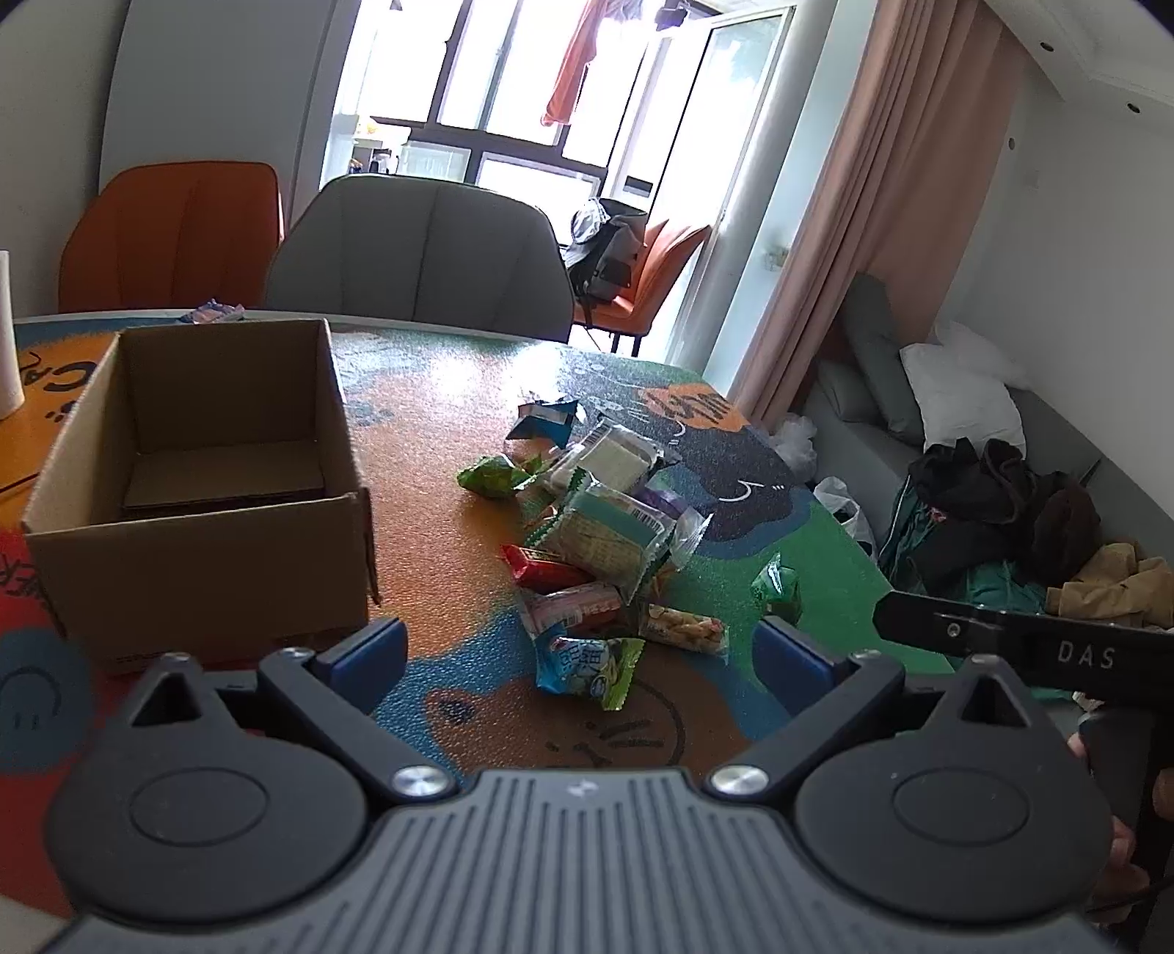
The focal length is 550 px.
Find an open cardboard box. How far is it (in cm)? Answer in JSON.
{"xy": [199, 470], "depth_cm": 30.8}
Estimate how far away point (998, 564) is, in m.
1.304
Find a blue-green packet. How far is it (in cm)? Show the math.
Position in the image: (588, 665)
Edge pixels: (536, 660), (633, 676)
Size in pixels = sqrt((633 - 536)^2 + (676 - 660)^2) = 98 px
Physical size ≈ 5.1 cm
Distance = focal length * physical size / size in pixels = 550 * 5.1 / 98 = 28.6 cm
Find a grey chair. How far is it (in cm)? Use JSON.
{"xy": [426, 257], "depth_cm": 77.7}
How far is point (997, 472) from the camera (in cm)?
140.4
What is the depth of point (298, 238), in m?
0.645
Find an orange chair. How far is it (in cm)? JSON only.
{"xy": [177, 228], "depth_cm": 69.1}
